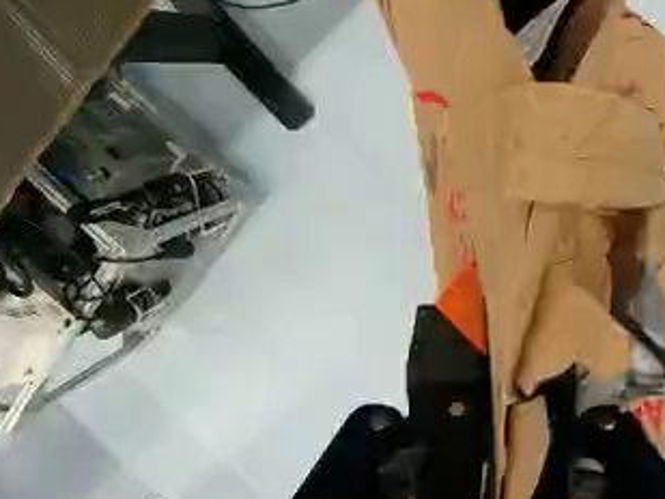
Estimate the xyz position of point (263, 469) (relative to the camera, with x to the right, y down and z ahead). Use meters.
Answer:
(-0.161, 0.580, 1.532)

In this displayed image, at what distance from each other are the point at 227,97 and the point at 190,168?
184mm

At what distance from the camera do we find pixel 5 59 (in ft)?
1.87

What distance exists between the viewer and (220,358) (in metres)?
1.47

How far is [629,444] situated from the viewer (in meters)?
0.11

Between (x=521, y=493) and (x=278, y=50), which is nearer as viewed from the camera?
(x=521, y=493)

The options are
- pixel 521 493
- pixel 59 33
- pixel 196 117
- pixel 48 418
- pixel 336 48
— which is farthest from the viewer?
pixel 48 418

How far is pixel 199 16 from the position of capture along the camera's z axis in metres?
1.06

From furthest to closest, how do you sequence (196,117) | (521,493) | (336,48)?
1. (196,117)
2. (336,48)
3. (521,493)

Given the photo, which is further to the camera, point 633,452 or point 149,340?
point 149,340

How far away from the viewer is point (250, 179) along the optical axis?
4.165ft

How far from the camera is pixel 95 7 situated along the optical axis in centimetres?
51.1

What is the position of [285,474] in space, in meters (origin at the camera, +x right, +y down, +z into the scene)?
(-0.106, 0.589, 1.507)

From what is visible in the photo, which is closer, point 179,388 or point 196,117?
point 196,117

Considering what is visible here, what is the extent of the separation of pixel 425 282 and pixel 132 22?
81.3cm

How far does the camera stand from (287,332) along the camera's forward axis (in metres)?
1.36

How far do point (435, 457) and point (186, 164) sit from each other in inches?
44.29

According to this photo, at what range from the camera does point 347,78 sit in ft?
3.60

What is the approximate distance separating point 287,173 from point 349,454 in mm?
1128

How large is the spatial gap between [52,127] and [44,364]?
1.810 feet

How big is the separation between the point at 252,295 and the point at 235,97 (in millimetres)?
470

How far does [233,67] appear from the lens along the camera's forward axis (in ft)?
3.75

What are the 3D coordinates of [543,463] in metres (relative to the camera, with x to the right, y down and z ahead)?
(0.046, 0.048, 0.110)
